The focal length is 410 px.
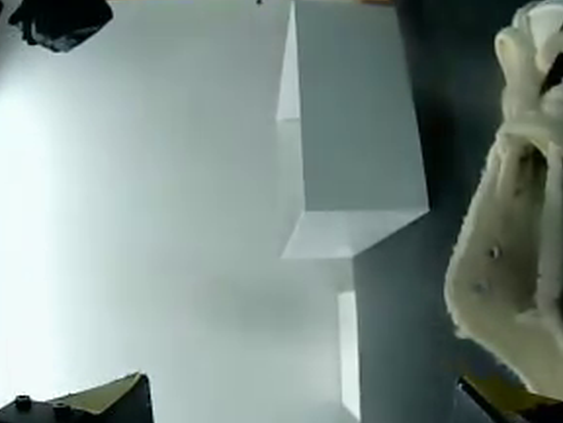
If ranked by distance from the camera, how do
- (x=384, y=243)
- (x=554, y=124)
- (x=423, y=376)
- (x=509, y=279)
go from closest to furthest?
(x=554, y=124)
(x=509, y=279)
(x=423, y=376)
(x=384, y=243)

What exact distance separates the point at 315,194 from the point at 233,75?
1.56 m

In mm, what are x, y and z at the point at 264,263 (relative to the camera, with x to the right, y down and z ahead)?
(-68, 207, 1653)

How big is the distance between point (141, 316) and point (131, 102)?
3.149 feet

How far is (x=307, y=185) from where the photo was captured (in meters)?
0.43

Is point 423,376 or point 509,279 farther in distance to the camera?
point 423,376

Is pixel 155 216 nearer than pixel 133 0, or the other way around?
pixel 155 216

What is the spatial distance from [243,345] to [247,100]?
105.4 centimetres

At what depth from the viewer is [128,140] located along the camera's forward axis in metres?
1.75

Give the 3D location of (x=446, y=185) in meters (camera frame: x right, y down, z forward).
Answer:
(0.166, -0.028, 0.395)

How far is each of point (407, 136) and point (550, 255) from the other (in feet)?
1.19

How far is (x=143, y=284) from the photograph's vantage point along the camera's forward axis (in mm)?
1611

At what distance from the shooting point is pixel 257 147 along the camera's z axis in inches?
69.51

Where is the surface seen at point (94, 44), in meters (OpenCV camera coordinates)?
(-0.977, -0.879, 1.878)

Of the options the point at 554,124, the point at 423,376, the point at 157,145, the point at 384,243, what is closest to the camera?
the point at 554,124

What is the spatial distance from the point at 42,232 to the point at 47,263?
5.75 inches

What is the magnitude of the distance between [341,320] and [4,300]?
1.52m

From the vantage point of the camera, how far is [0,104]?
5.846 feet

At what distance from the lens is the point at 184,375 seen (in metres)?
1.53

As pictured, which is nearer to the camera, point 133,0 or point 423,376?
point 423,376

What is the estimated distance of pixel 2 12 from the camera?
1.92 metres

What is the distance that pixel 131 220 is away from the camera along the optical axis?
5.471 feet

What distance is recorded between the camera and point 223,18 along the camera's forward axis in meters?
1.93
